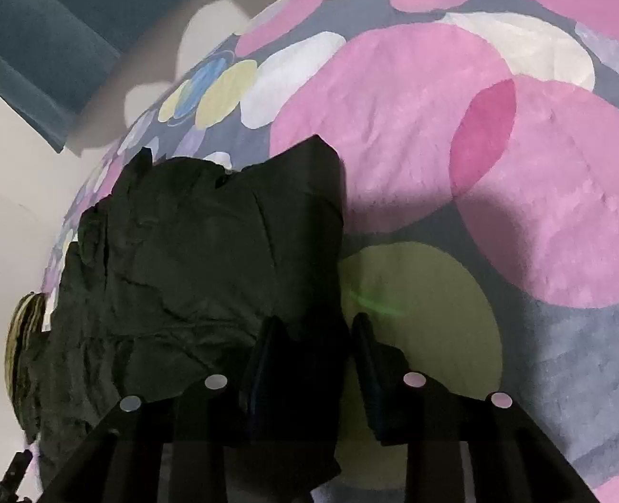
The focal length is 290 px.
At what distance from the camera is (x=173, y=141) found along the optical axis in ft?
0.953

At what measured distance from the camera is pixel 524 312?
0.247 ft

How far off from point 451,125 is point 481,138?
0.016 m

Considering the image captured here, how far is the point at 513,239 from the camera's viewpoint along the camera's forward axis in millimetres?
84

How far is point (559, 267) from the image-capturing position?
70 millimetres

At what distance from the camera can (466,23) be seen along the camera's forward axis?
0.127 meters

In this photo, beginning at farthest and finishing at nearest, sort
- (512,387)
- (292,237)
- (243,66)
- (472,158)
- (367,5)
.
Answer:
(243,66)
(367,5)
(292,237)
(472,158)
(512,387)

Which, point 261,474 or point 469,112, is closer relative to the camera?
point 261,474

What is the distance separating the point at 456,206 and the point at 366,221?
0.039 metres

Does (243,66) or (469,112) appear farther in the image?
(243,66)

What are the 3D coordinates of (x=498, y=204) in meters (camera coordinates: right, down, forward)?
(0.069, -0.017, 0.090)

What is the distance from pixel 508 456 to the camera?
0.043 meters

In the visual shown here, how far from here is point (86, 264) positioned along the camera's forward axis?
0.281 meters

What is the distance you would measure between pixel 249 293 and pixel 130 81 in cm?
69.1

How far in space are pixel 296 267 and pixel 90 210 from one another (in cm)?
38.7

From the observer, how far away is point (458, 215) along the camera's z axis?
3.90 inches

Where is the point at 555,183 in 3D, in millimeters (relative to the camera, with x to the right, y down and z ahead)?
(89, -25, 77)
